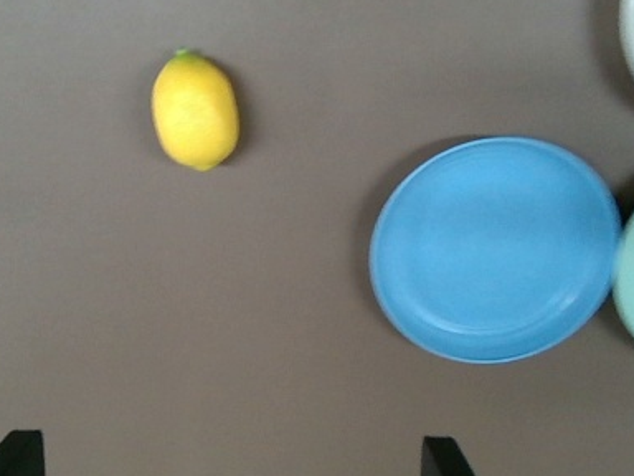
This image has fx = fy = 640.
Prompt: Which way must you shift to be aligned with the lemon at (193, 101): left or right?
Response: Left

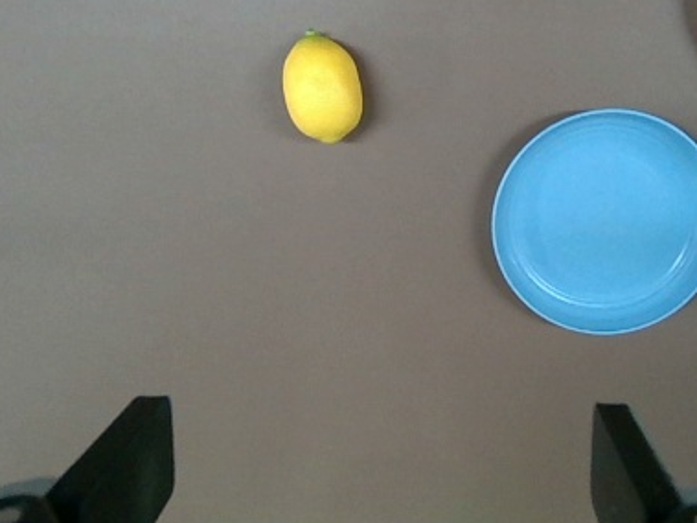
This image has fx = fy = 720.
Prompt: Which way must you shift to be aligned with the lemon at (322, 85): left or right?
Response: Left

